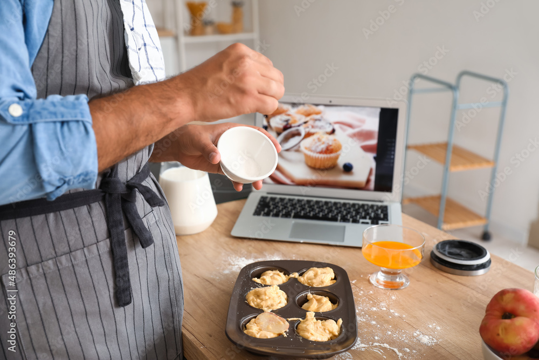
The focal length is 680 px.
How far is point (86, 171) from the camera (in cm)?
84.2
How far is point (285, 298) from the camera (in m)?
1.066
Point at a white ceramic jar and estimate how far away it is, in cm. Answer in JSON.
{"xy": [188, 197], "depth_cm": 129.9}
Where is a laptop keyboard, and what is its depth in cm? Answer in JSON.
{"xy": [320, 210], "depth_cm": 138.5}
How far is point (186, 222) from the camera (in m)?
1.298
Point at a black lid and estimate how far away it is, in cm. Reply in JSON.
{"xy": [460, 266], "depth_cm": 117.8}
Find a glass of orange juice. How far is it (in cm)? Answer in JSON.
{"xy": [392, 253], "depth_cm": 112.7}
